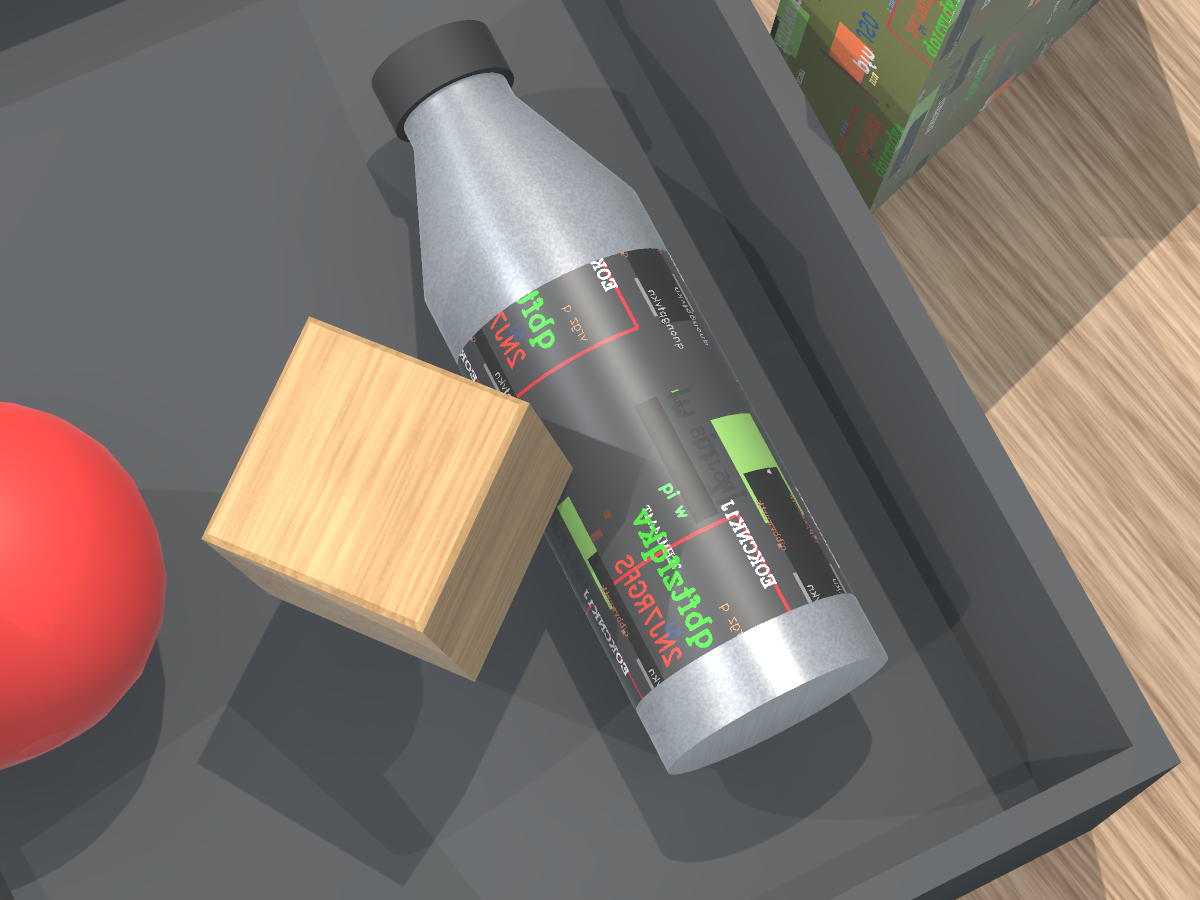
* **estimated depth of the bottle at (x=626, y=411) (millimeters):** 611
* **range to the cube at (x=391, y=497) (millimeters):** 567
* **point (x=884, y=123) depth value (millimeters):** 644
* **point (x=129, y=682) range from camera (millimeters):** 599
